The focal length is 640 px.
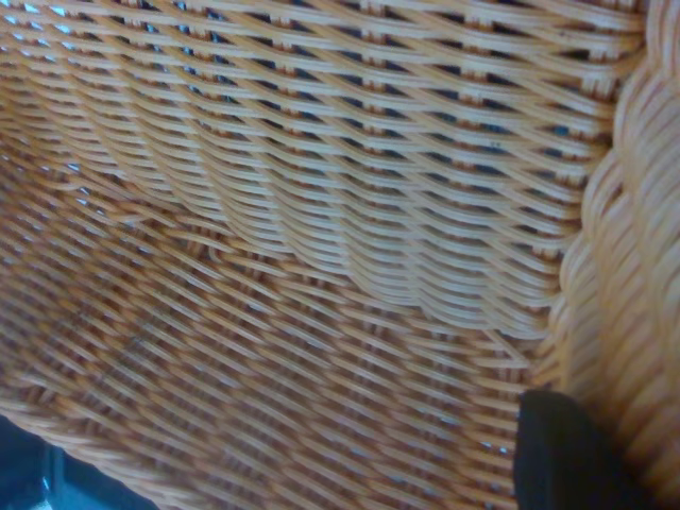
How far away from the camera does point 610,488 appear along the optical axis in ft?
0.293

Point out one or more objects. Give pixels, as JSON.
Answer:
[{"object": "brown basket", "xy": [298, 266]}]
